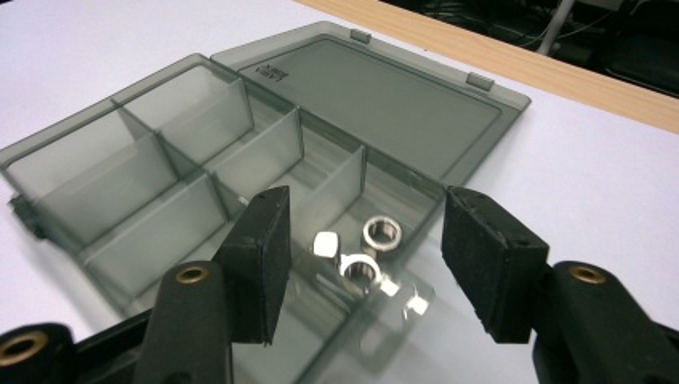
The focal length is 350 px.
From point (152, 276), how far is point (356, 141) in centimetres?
12.5

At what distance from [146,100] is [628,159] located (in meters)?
0.320

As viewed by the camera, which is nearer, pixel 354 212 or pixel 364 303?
pixel 364 303

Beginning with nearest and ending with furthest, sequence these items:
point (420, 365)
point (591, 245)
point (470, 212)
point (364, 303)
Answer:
1. point (470, 212)
2. point (364, 303)
3. point (420, 365)
4. point (591, 245)

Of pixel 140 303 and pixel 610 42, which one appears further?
pixel 610 42

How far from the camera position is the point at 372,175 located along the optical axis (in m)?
0.219

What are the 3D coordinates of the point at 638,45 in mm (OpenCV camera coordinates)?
(668, -326, 772)

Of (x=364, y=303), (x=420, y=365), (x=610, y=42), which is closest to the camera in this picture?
(x=364, y=303)

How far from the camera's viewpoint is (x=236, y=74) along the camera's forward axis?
22.4cm

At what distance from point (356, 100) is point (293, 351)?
182mm

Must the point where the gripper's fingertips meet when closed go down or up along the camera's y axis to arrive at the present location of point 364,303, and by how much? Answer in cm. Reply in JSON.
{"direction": "down", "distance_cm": 3.6}

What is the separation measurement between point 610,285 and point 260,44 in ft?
0.952

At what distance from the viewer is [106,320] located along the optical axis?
0.550 feet

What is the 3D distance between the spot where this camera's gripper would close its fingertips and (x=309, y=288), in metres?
0.080

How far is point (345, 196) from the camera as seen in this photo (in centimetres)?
19.3

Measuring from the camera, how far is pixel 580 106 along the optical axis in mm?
263

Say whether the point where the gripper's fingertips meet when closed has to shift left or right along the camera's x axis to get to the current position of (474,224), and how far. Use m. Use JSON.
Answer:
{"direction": "right", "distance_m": 0.023}

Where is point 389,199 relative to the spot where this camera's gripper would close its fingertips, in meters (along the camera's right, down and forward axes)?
(0.022, -0.002, 0.097)

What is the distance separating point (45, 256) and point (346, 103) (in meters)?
0.209

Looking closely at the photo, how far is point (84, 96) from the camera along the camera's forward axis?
27.8cm

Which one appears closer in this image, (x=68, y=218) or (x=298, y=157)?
(x=68, y=218)

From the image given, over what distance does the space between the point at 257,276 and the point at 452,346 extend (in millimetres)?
126

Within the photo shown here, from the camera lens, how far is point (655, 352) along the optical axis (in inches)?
1.90

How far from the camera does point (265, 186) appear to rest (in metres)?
0.213

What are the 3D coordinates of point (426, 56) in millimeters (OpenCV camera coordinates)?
(78, -120, 308)

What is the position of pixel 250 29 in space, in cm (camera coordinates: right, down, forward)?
(-8.8, -16.1, 34.5)

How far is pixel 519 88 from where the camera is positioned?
0.278m
